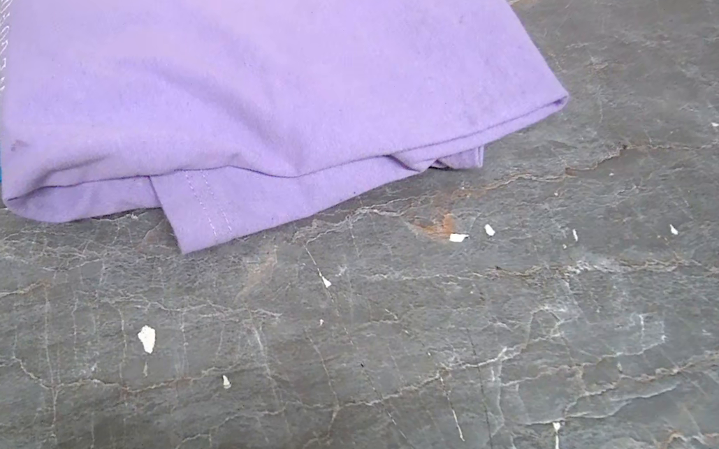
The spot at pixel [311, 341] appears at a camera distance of 16.8 centimeters.
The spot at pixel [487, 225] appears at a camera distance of 21.2 centimeters.
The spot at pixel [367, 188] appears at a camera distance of 20.7 centimeters.
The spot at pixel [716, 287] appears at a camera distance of 20.7 centimeters.
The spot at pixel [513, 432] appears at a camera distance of 16.0 centimeters.
